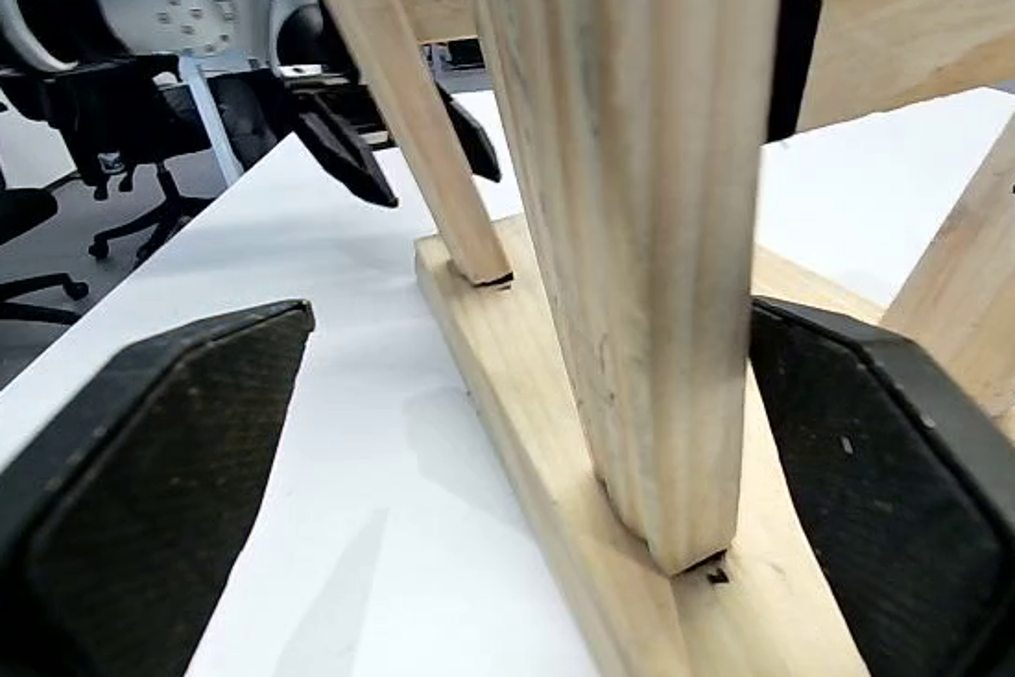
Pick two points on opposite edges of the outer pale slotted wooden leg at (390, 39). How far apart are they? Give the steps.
True size ≈ 2.2 cm
Opposite edges: (354, 56), (413, 29)
Size in the image = sqrt((413 - 354)^2 + (56 - 29)^2) = 65 px
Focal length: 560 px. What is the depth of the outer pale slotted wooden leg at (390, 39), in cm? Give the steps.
Depth = focal length * true size / size in the image = 560 * 2.2 / 65 = 19.0 cm
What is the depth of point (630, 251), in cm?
7.6
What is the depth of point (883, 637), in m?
0.062
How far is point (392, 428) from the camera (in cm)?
20.8
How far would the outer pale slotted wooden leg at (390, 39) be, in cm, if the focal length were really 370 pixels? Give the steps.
Depth = focal length * true size / size in the image = 370 * 2.2 / 65 = 12.5 cm
